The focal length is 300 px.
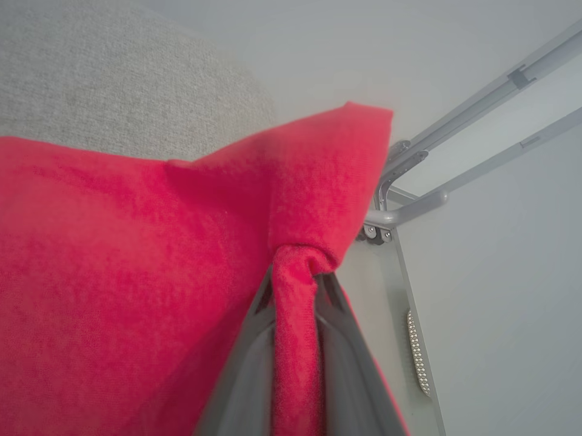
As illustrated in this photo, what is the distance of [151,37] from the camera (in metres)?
0.247

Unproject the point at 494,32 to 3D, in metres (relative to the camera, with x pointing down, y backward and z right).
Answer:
(-0.339, -0.524, 0.370)

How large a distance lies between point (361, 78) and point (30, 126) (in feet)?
1.918

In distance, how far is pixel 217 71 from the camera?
27.9 centimetres

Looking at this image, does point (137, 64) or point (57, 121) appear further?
point (137, 64)

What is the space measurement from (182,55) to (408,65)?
0.487m

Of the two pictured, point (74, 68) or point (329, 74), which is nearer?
point (74, 68)

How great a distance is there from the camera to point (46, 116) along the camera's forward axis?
6.69 inches

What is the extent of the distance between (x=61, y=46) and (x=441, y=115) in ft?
2.470

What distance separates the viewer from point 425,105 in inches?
27.03

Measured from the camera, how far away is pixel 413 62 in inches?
22.76

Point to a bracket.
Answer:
(410, 205)

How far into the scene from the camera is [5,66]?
6.56 inches

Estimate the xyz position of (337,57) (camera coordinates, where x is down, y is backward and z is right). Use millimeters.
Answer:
(-306, -563, 89)

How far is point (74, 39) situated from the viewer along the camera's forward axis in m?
0.203

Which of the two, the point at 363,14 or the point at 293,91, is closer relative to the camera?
the point at 363,14

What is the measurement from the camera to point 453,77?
61.6 cm

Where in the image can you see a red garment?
[89,273]

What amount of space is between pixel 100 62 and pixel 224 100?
9.6 centimetres
